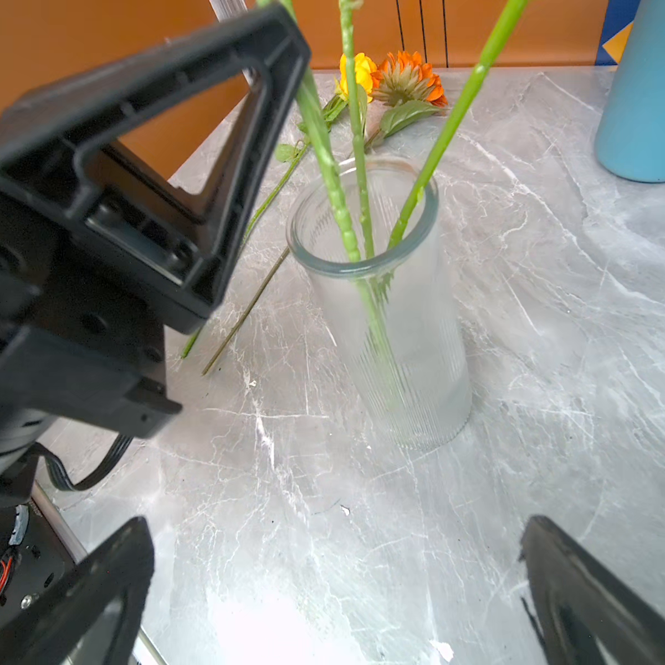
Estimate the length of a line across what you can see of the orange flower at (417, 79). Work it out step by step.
Actual span: about 7.6 cm
Opposite edges: (380, 79), (439, 79)
Span in the image = 439 - 380 = 59 px
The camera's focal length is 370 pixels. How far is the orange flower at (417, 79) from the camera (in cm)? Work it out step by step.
Distance from the camera = focal length * actual span / span in the image = 370 * 7.6 / 59 = 47.7 cm
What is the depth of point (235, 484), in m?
0.330
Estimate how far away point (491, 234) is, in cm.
37.9
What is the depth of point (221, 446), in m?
0.354
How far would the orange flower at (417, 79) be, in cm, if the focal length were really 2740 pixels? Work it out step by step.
Distance from the camera = focal length * actual span / span in the image = 2740 * 7.6 / 59 = 352.9 cm
